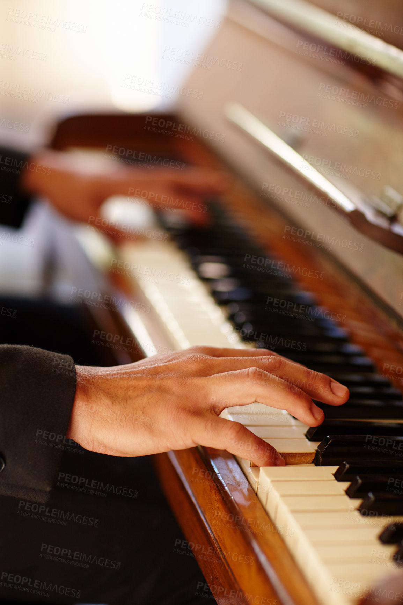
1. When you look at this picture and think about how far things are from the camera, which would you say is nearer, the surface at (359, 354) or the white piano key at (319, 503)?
The white piano key at (319, 503)
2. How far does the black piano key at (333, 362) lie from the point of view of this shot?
Roughly 67.1 centimeters
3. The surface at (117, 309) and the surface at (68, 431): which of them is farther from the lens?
The surface at (117, 309)
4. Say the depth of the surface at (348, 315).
Roughly 72.7 centimeters
